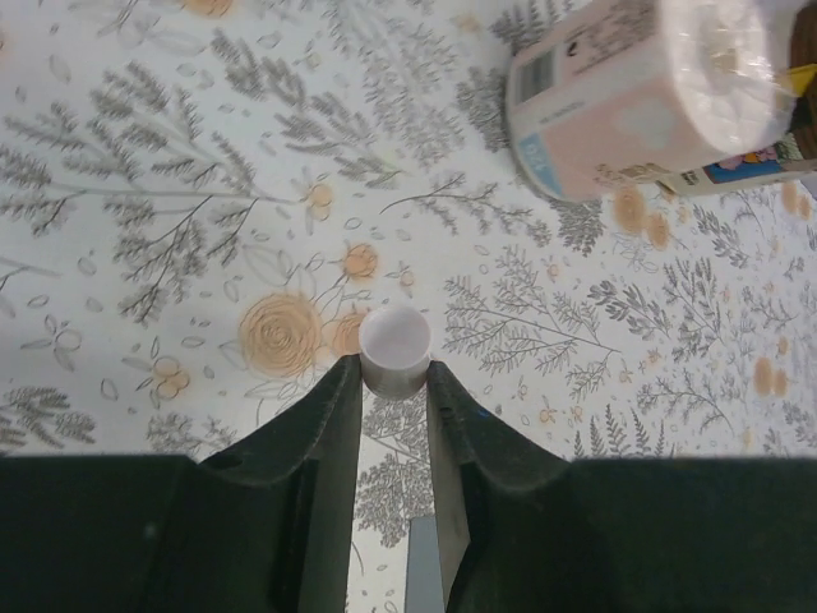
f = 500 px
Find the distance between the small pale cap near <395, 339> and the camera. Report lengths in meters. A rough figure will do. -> The depth is 0.14m.
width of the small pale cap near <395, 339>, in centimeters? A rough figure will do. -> Somewhere near 2cm.
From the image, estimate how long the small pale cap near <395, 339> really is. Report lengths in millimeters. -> Looks like 27mm.
